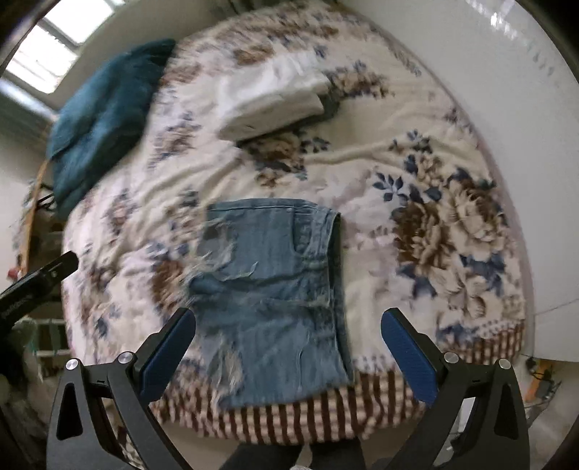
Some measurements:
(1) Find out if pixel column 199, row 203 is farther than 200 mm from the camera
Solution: yes
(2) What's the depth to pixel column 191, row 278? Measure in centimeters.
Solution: 45.9 cm
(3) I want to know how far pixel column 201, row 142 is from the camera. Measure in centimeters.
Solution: 56.2 cm
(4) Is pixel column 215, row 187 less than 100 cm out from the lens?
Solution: yes
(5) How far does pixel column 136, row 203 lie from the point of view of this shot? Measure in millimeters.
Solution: 573 mm
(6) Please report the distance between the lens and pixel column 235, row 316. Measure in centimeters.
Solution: 43.5 cm
